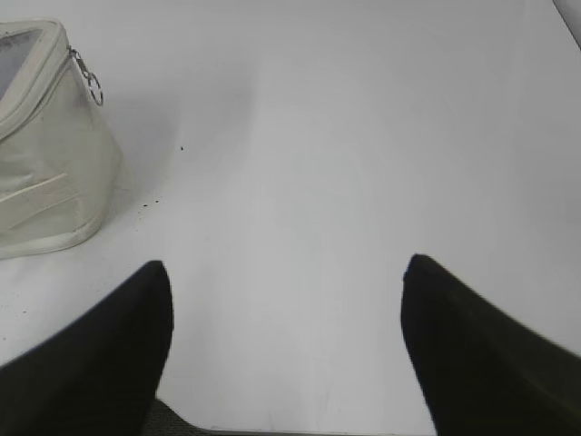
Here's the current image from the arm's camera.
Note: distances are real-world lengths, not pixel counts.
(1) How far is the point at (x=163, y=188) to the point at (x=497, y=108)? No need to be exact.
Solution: A string stretched from the point at (x=163, y=188) to the point at (x=497, y=108) would measure 34 centimetres.
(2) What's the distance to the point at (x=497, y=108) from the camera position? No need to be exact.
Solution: The camera sees the point at (x=497, y=108) at a depth of 45 centimetres.
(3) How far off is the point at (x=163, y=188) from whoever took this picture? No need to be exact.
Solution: From the lens, the point at (x=163, y=188) is about 42 centimetres away.
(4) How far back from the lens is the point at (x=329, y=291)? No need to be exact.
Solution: The depth of the point at (x=329, y=291) is 35 centimetres.
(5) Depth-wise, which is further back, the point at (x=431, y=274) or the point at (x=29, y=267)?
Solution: In terms of distance to the camera, between the point at (x=431, y=274) and the point at (x=29, y=267) the larger belongs to the point at (x=29, y=267).
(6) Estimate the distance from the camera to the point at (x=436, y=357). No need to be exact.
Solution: The point at (x=436, y=357) sits 10 centimetres from the camera.
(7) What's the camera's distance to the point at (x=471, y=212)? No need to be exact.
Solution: From the lens, the point at (x=471, y=212) is about 38 centimetres away.
